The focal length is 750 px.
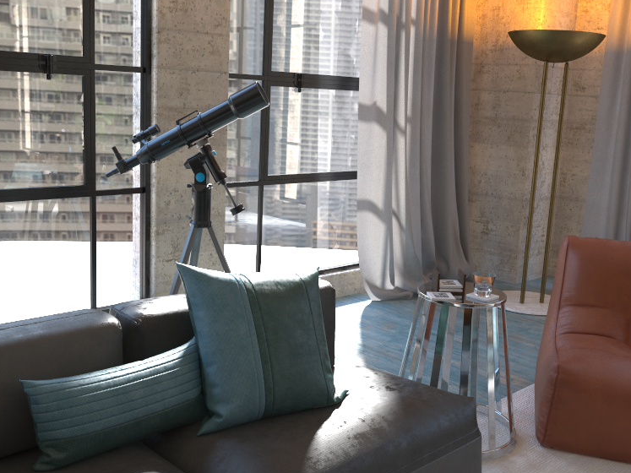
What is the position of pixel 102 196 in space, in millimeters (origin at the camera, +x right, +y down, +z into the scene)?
(-1083, -205, 3862)

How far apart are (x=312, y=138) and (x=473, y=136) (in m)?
1.65

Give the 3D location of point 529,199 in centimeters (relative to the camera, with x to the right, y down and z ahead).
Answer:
(162, -28, 563)

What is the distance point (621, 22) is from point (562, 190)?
134 cm

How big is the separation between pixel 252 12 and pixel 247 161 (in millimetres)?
858

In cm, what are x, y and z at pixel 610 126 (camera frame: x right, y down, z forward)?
(216, -81, 540)

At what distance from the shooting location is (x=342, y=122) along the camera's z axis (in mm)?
4955

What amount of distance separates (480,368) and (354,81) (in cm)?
211

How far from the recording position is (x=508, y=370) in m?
3.07

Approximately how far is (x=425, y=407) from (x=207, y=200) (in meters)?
1.48

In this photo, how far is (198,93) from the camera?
4.07m

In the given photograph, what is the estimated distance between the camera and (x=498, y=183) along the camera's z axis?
18.8ft

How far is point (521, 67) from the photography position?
216 inches

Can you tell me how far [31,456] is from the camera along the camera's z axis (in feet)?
6.75

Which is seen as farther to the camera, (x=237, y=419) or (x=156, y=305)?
(x=156, y=305)

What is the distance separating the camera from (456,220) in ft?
17.7

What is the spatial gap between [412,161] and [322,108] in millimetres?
747

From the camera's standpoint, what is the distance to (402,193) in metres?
4.97

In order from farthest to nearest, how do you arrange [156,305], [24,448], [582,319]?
[582,319], [156,305], [24,448]

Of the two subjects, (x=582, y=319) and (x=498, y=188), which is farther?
(x=498, y=188)

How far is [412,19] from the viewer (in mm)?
4938

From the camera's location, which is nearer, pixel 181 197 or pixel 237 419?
pixel 237 419

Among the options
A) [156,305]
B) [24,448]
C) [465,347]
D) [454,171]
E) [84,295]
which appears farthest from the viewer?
[454,171]
